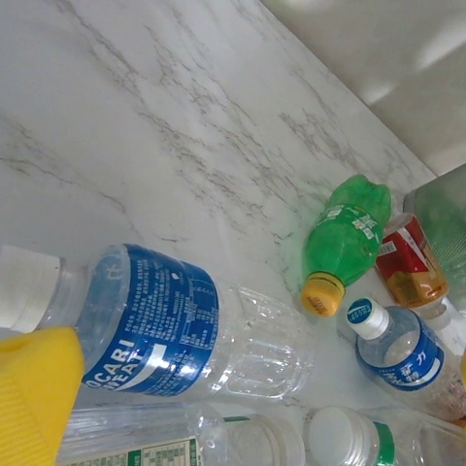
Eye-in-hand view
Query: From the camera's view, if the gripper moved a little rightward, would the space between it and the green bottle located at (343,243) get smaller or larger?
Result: smaller
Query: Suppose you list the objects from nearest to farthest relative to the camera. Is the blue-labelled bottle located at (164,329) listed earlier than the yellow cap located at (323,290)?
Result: yes
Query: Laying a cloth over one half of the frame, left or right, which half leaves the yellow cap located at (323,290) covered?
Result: right
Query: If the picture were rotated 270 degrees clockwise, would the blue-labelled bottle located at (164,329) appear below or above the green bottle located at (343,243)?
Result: below
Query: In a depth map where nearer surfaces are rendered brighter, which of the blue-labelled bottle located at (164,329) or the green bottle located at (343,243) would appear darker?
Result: the green bottle
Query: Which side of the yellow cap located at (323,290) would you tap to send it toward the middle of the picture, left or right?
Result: right
